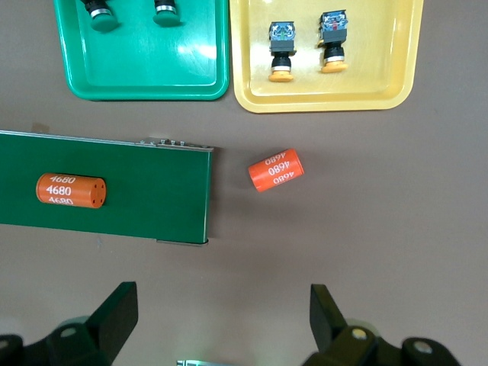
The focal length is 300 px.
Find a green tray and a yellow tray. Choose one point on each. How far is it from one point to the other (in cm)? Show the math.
Green tray: at (142, 60), depth ≈ 46.2 cm
Yellow tray: at (383, 27), depth ≈ 43.3 cm
Gap across the image ≈ 36.9 cm
Depth gap = 46.2 − 43.3 = 2.9 cm
Straight-line distance = √(gap across the image² + depth gap²) = √(36.9² + 2.9²) = 37.0 cm
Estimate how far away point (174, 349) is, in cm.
62.7
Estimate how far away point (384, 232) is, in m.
0.528
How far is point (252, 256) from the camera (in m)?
0.552
